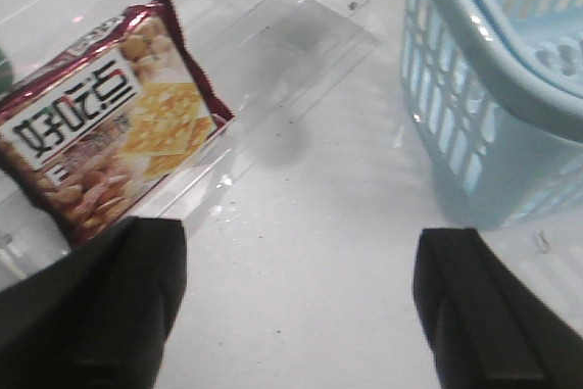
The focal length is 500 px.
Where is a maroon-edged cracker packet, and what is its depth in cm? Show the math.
Position in the image: (112, 115)
Edges: (20, 184), (194, 61)
Span in pixels = sqrt((194 - 20)^2 + (184 - 61)^2) = 213 px
True span ≈ 13.7 cm
Depth = focal length * true span / span in pixels = 500 * 13.7 / 213 = 32.2 cm
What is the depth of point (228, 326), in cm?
33.5
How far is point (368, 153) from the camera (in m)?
0.407
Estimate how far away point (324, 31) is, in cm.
48.5
